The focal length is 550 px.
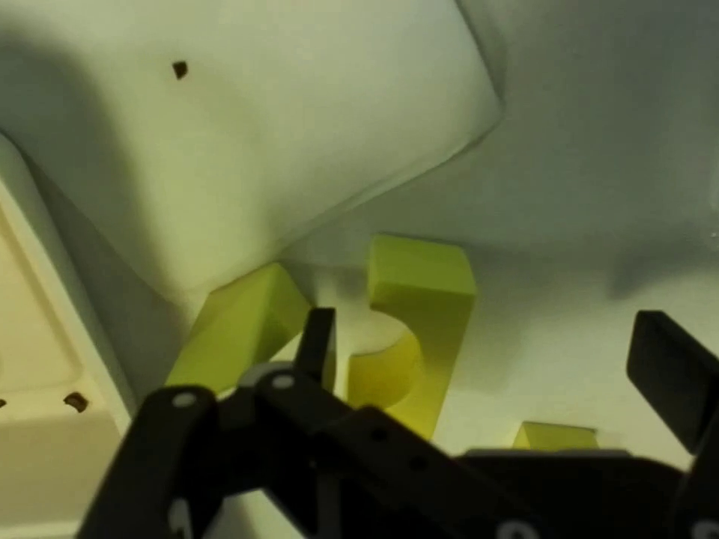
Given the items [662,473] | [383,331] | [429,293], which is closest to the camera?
[662,473]

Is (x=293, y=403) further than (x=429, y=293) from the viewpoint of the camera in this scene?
No

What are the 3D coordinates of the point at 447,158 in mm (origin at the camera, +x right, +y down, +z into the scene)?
(26, -33, 163)

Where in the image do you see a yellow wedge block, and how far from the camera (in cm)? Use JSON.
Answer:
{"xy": [232, 330], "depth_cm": 15.9}

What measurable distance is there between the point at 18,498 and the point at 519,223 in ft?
0.64

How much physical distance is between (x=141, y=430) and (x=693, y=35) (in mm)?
164

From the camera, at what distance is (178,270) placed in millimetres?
183

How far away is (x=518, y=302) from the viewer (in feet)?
0.62

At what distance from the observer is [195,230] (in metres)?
0.17

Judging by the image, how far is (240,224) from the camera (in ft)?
0.57

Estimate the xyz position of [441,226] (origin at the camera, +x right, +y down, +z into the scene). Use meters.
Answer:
(0.026, -0.014, 0.175)

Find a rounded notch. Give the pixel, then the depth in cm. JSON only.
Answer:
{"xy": [446, 330], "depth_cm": 15.9}

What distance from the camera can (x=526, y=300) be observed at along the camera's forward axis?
0.19 meters

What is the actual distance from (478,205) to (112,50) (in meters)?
0.11

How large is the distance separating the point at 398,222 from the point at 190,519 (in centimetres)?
10.9

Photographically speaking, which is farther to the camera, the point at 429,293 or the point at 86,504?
the point at 86,504

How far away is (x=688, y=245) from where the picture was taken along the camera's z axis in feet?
0.58

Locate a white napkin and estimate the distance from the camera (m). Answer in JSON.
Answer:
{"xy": [344, 97], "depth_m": 0.153}

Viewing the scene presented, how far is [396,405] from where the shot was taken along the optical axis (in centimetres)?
17.4

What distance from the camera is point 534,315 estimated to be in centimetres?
19.2
